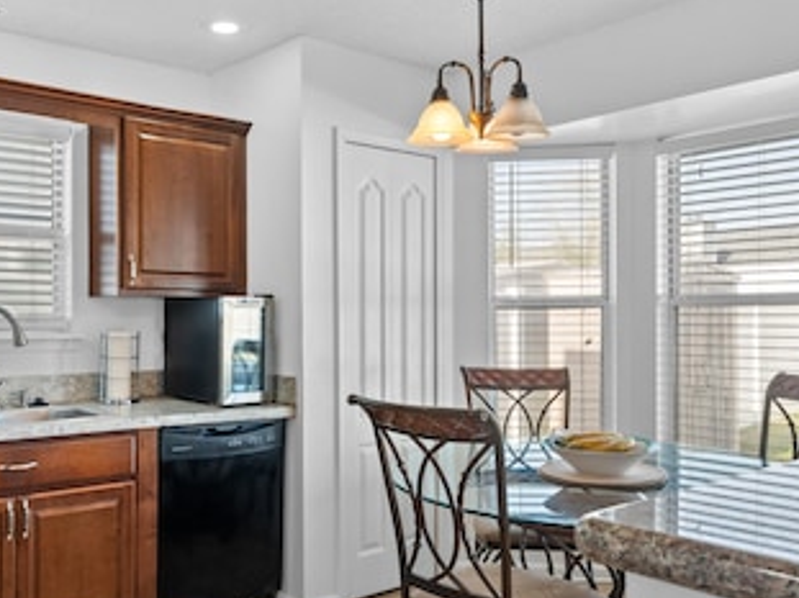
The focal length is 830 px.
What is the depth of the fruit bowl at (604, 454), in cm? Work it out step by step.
Edges: (552, 451), (646, 451)
Actual size ≈ 27.6 cm
Apparent size = 646 - 552 = 94 px
Depth = focal length * actual size / apparent size = 830 * 27.6 / 94 = 243.7 cm
